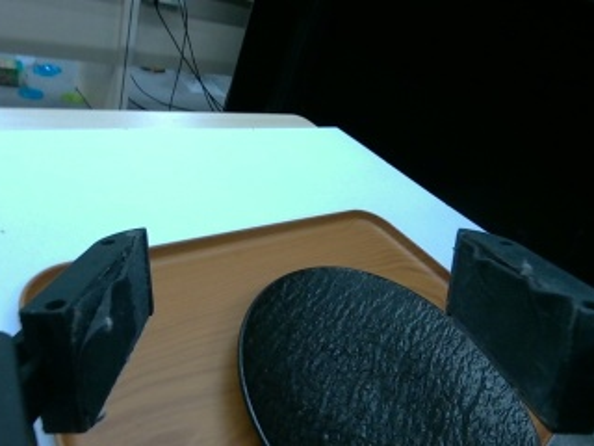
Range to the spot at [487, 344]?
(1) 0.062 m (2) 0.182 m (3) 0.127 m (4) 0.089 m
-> 4
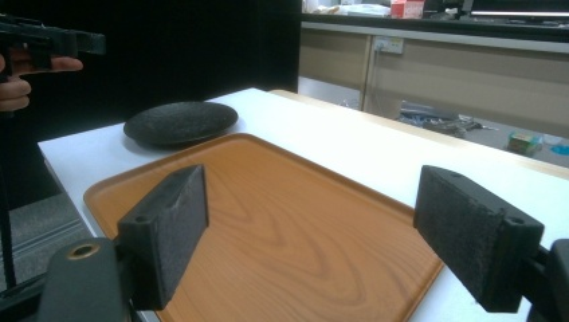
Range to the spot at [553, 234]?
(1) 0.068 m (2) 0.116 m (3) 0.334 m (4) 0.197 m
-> 3
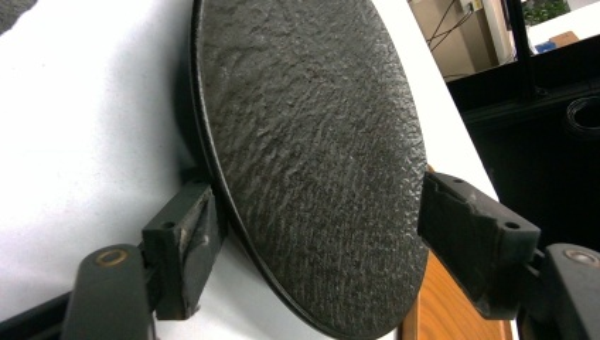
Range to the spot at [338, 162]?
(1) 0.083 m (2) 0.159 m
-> 2
